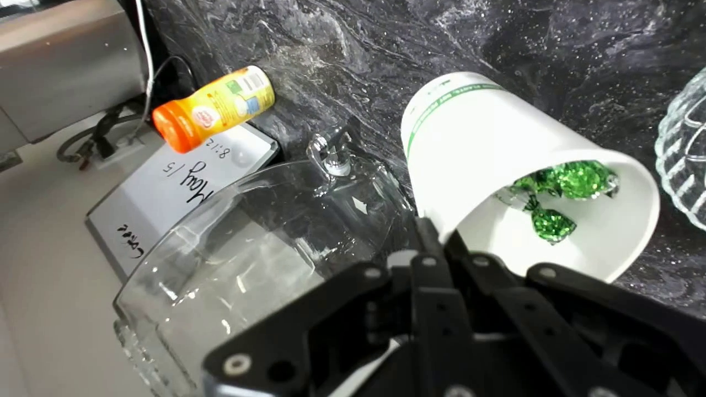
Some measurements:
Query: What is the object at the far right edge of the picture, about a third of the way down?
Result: It is a clear, ribbed glass dish that is only partly in view.
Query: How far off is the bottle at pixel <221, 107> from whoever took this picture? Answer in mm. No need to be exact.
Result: 596 millimetres
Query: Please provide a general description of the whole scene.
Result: A black gripper reaches over a dark, marbled surface towards a white cup lying on its side with shiny green wrapped items inside. To the left are a large transparent container, a yellow container with an orange lid and a white board bearing handwriting. A metallic object and some cables are visible at the upper left, and part of a clear glass dish appears at the right.
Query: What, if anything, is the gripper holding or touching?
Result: The gripper appears to be in contact with the side of a white cup, although it is not clear whether the cup is firmly held.
